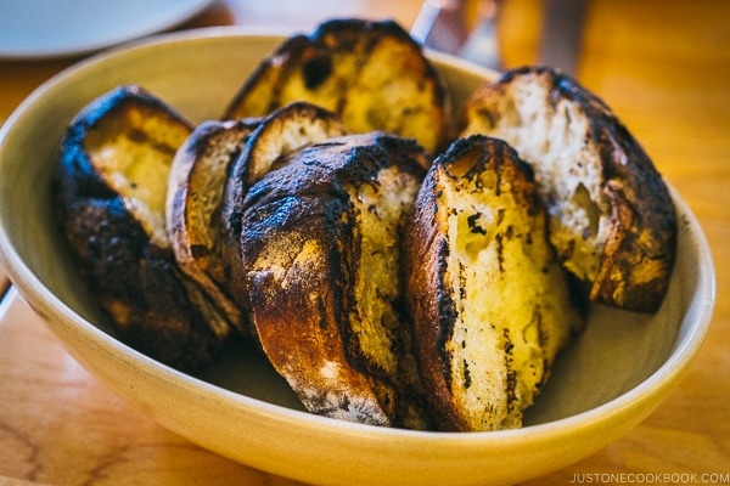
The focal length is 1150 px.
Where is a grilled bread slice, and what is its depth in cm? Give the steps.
Location: (336, 275)
Opposite edges: (326, 141), (351, 420)
Size in the image = √((351 - 326)² + (420 - 141)²) = 280 px
Real size ≈ 9.0 cm
Distance = focal length · real size / size in the image = 1150 · 9.0 / 280 = 37.0 cm
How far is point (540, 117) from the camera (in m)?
0.446
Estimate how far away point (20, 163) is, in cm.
43.5
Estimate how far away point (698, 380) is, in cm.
43.5
